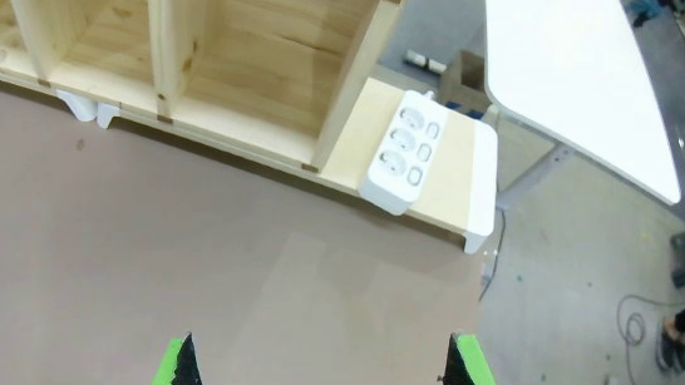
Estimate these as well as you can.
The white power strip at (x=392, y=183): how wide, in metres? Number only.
0.067

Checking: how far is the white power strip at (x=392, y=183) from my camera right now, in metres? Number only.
0.531

